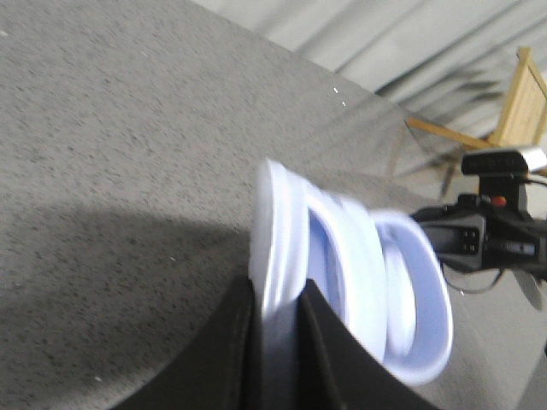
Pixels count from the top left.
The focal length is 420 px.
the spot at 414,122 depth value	101.0 centimetres
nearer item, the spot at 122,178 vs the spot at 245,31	The spot at 122,178
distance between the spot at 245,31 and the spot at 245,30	0.2 centimetres
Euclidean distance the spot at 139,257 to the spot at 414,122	85.8 centimetres
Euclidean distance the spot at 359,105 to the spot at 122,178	57.9 centimetres
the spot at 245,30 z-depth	57.4 centimetres
